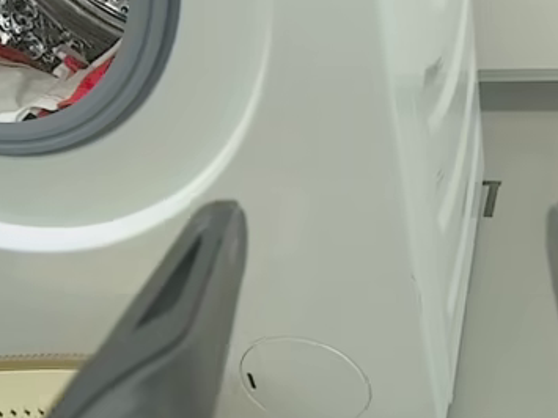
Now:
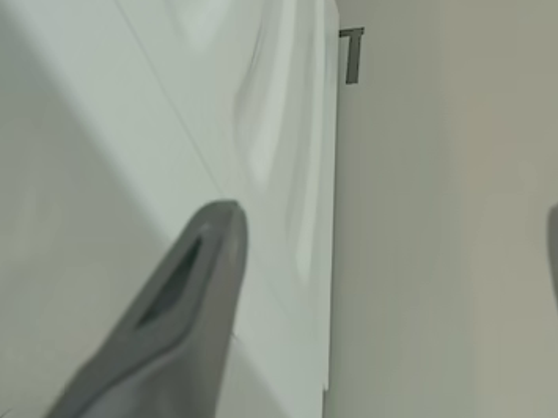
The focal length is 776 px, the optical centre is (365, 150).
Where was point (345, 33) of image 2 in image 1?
[487, 183]
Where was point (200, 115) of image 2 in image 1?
[427, 170]
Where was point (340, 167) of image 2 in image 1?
[473, 271]
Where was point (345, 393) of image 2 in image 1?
[461, 414]
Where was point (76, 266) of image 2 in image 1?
[352, 232]
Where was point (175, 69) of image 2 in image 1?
[423, 138]
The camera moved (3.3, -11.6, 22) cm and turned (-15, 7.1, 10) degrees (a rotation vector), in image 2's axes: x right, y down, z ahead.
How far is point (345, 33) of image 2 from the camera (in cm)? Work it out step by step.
Match in image 1: (487, 183)
Lens distortion: small
Without the rotation = (487, 183) rotated by (15, -7.1, -10) degrees = (378, -35)
Parallax in y = -35 − 33 = -68 px
Pixels from centre = -35 − 150 = -185 px
Depth = (focal length × move down − pixels from centre × move ahead) ÷ parallax = (776 × (-11.6) − (-185) × 22) ÷ (-68) = (-9001.6 − (-4070)) ÷ (-68) = -4931.6 ÷ (-68) = 72.5 cm
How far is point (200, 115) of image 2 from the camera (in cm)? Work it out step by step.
Match in image 1: (427, 170)
Lens distortion: small
Without the rotation = (427, 170) rotated by (15, -7.1, -10) degrees = (315, -39)
Parallax in y = -39 − 115 = -154 px
Pixels from centre = -39 − 150 = -189 px
Depth = (focal length × move down − pixels from centre × move ahead) ÷ parallax = (776 × (-11.6) − (-189) × 22) ÷ (-154) = (-9001.6 − (-4158)) ÷ (-154) = -4843.6 ÷ (-154) = 31.5 cm
